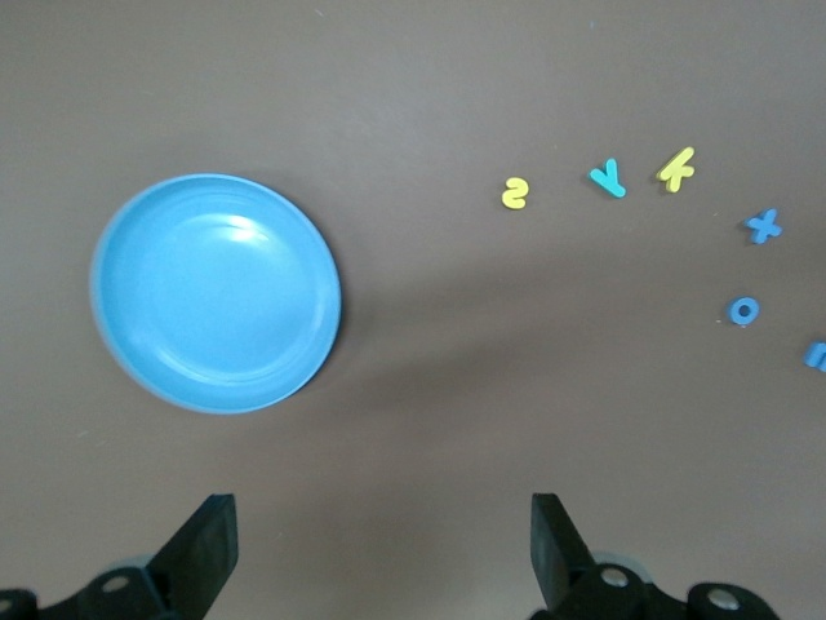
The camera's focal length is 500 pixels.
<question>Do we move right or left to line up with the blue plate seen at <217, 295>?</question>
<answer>That's left.</answer>
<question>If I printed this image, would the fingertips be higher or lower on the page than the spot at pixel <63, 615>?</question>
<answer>In the image, the fingertips appear higher than the spot at pixel <63, 615>.</answer>
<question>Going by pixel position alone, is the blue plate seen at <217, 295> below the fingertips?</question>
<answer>No.</answer>
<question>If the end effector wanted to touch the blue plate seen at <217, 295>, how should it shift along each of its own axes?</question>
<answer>Move the gripper 159mm left, 57mm up and 263mm forward.</answer>
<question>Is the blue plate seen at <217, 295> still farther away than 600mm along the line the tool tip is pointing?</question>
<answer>no</answer>
